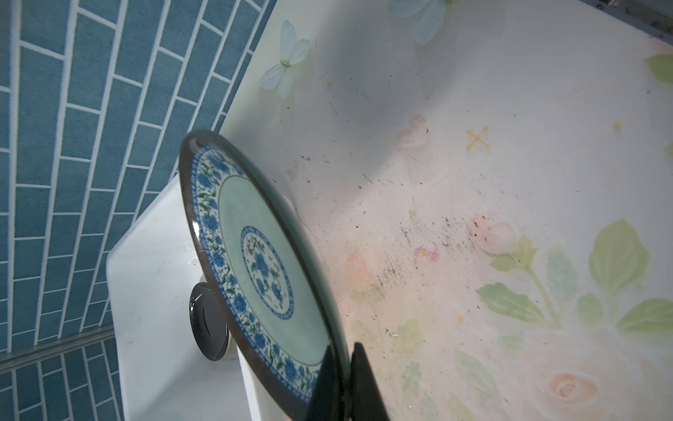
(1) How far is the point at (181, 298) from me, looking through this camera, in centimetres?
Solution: 51.7 cm
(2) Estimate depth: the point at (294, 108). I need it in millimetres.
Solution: 375 mm
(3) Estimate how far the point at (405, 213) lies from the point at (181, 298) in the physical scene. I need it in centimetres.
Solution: 51.6 cm
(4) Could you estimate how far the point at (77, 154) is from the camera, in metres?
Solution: 0.394 m
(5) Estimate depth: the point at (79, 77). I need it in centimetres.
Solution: 33.3 cm
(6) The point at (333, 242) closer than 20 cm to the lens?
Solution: nope
